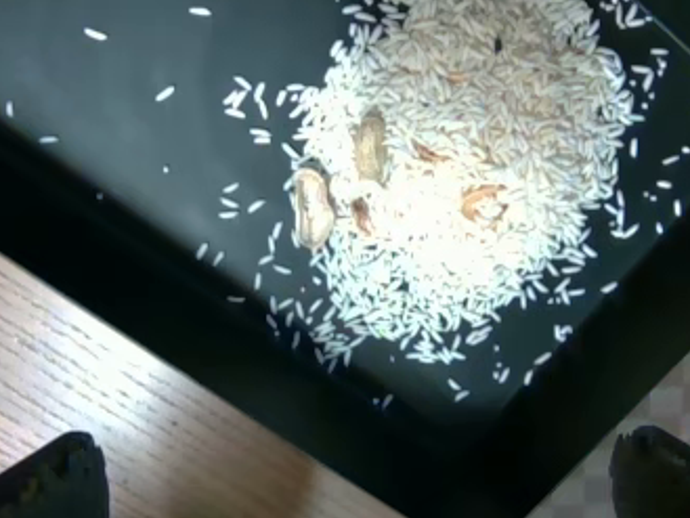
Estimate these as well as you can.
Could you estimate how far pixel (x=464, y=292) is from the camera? ~24.4 centimetres
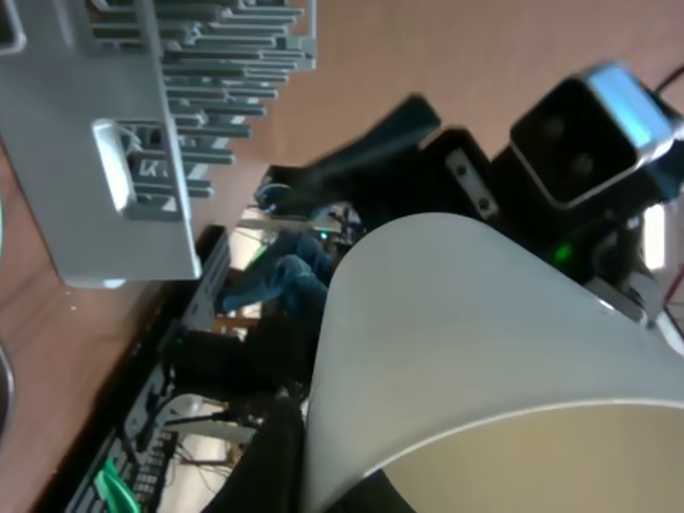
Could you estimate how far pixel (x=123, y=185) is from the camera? ~26.4 centimetres
